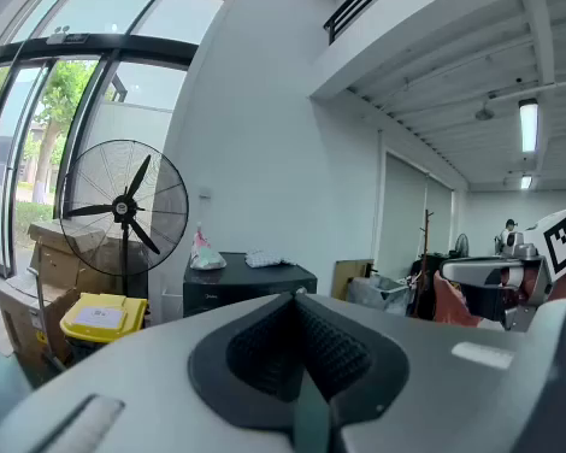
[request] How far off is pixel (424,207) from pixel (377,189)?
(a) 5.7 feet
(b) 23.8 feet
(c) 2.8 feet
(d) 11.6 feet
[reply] (a)
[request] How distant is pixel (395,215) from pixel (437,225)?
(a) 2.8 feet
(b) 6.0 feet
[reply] (b)
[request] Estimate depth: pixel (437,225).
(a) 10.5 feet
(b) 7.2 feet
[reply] (a)
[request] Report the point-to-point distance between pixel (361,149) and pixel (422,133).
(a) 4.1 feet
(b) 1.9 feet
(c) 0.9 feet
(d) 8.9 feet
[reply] (a)
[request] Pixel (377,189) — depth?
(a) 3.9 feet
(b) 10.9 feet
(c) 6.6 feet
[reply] (c)
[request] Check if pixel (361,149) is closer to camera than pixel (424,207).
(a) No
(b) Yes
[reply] (b)
